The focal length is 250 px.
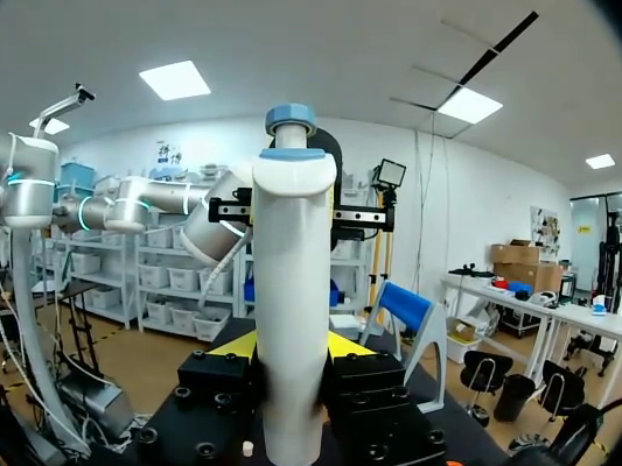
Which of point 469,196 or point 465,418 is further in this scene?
point 469,196

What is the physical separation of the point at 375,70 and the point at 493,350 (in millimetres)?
3115

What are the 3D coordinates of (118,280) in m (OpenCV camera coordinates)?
(-2.278, 0.543, 2.229)

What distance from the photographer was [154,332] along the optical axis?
2150mm

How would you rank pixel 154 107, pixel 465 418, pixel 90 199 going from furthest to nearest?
pixel 154 107
pixel 90 199
pixel 465 418

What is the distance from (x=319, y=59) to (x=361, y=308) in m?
2.26

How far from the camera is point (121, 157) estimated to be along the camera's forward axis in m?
2.63

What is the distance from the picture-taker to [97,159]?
2597 millimetres

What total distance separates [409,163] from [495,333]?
255.5 centimetres

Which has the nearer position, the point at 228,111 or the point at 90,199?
the point at 90,199

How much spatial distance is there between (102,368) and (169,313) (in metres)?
1.04

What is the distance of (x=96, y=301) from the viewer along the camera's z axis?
6.907 ft

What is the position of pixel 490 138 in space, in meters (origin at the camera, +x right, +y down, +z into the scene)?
(2.510, -1.332, 2.551)

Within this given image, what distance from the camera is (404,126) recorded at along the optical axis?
282.5 cm

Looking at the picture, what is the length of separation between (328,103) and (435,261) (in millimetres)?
2291

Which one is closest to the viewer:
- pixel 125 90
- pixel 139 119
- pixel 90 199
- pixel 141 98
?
pixel 90 199

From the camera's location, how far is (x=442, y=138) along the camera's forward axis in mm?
2897

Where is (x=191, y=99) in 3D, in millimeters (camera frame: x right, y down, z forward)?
(-1307, -1532, 2247)

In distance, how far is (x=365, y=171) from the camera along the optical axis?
2800 mm

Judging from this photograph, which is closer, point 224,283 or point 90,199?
point 90,199

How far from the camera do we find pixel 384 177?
1.98 metres

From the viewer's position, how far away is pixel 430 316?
410 mm

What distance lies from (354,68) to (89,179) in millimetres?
3798
